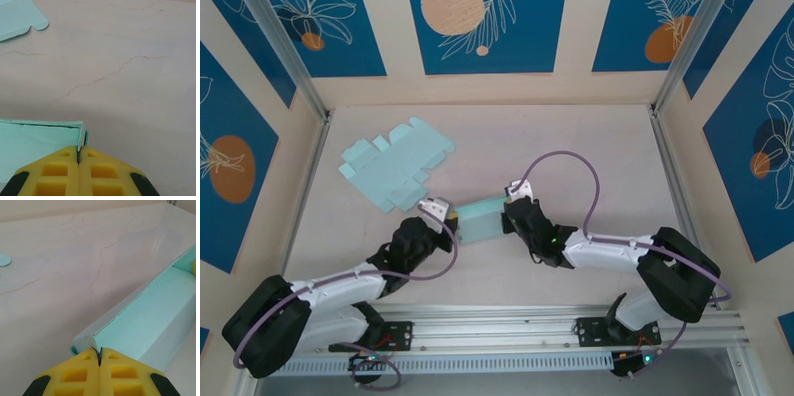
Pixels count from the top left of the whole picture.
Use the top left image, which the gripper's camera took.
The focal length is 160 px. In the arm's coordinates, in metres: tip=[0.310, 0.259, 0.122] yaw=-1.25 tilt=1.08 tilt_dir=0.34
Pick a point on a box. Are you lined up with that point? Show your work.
Box: pixel (8, 143)
Going straight down, the gripper lands at: (81, 182)
Offset right in the image ≈ -0.083 m
Offset up in the image ≈ 0.036 m
Image right, in the arm's axes = (cos(yaw), sin(yaw)) = (cos(-1.25), sin(-1.25)) = (0.315, -0.949)
Image up, in the arm's axes = (-sin(yaw), cos(yaw)) = (0.949, 0.315)
Move = offset right · image right + offset up · image up = -0.083 · (0.315, -0.949) + 0.036 · (0.949, 0.315) = (0.008, 0.090) m
Goal = tip + move = (0.310, 0.259) + (0.008, 0.090) = (0.318, 0.349) m
Distance to move = √(0.008² + 0.090²) = 0.090 m
Lined up (within 0.02 m)? 0.090 ≥ 0.02, so no
